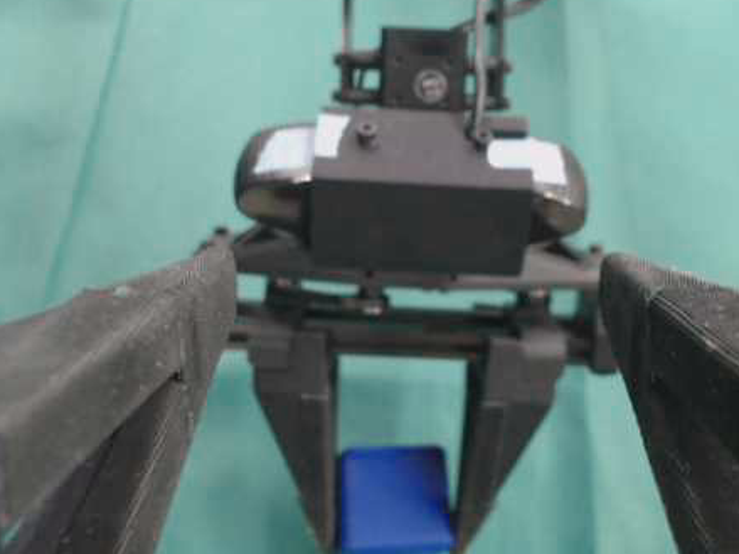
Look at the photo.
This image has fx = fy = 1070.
From this vantage point, how far off is the block seen at (393, 502)?
Answer: About 39.9 centimetres.
Which of the two, point (733, 314) or point (529, 15), is further from the camera?
Answer: Point (529, 15) is farther.
checking depth order, point (256, 458) or point (128, 329) nearer the camera?
Answer: Point (128, 329) is closer to the camera.
Quick one: depth of point (568, 19)?
Answer: Roughly 58.9 centimetres from the viewpoint.
